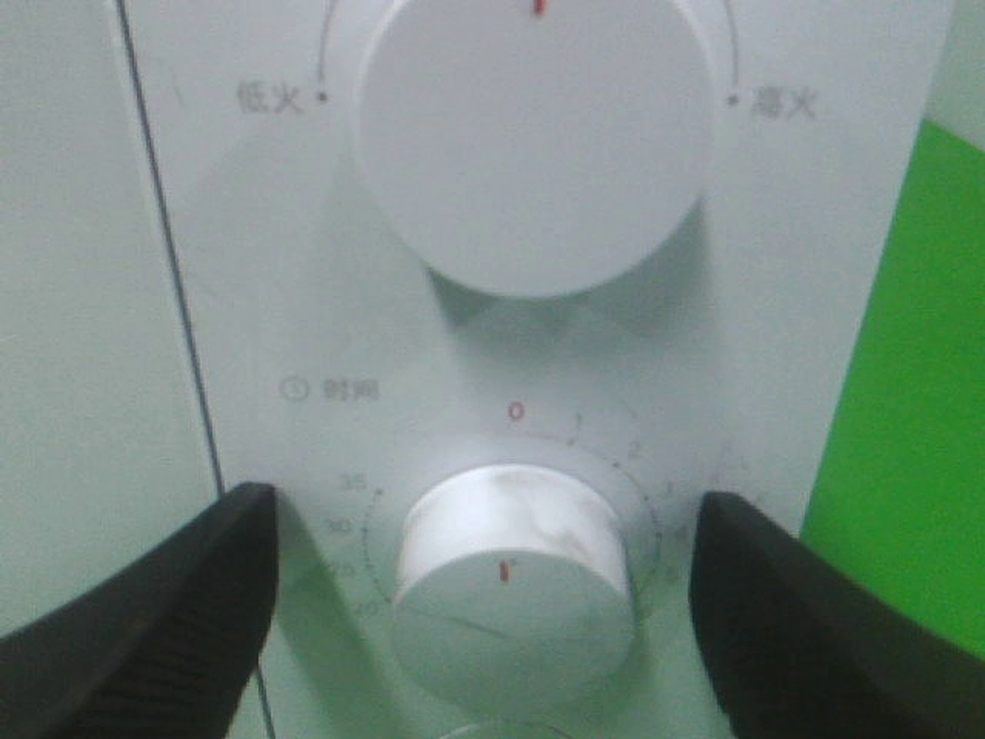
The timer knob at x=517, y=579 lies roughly 0.5 inches from the fingertips.
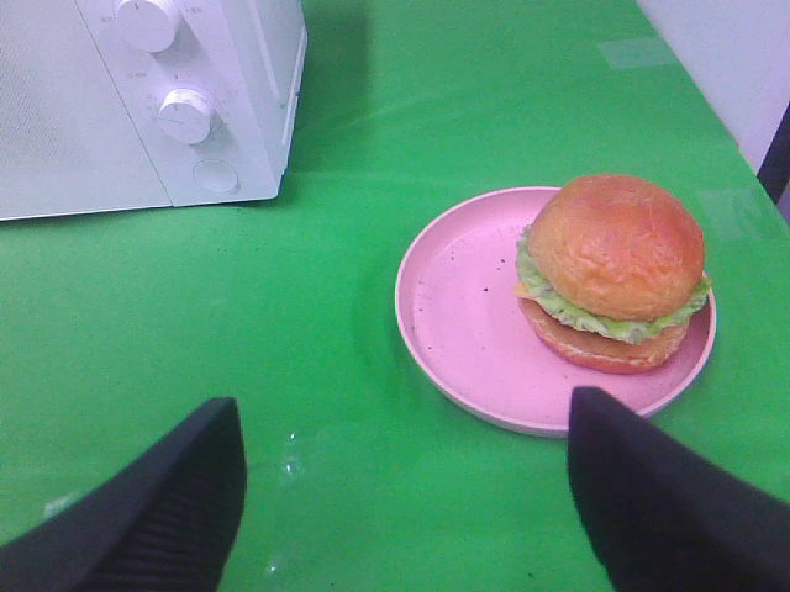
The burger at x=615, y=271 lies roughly 9.7 inches from the fingertips.
